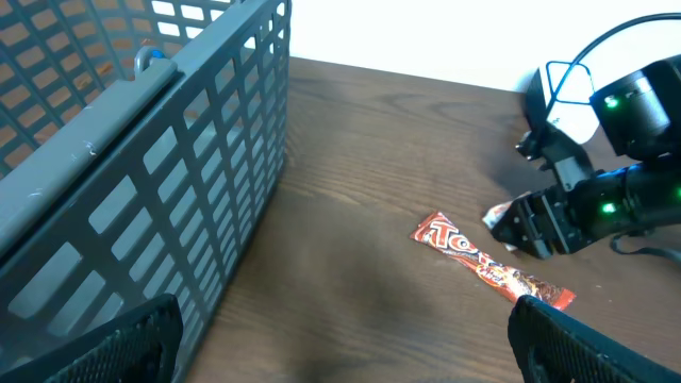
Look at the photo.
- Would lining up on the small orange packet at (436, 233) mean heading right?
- Yes
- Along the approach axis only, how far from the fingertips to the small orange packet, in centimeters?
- 28.0 cm
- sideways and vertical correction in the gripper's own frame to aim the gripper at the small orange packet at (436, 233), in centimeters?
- Right by 11.3 cm / down by 15.5 cm
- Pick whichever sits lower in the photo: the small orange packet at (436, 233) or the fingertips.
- The fingertips
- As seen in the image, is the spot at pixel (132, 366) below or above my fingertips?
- Below
